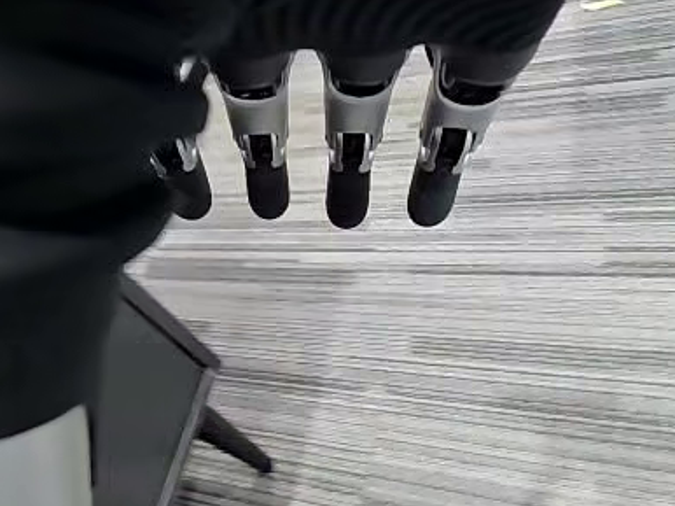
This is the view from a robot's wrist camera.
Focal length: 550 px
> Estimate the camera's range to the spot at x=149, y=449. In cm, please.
41.2 cm
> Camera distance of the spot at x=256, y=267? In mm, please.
889 mm
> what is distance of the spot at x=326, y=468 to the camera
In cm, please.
64.4 cm
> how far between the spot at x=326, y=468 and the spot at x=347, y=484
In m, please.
0.034 m
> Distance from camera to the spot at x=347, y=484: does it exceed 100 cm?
no
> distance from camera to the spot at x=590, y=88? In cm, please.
90.2 cm
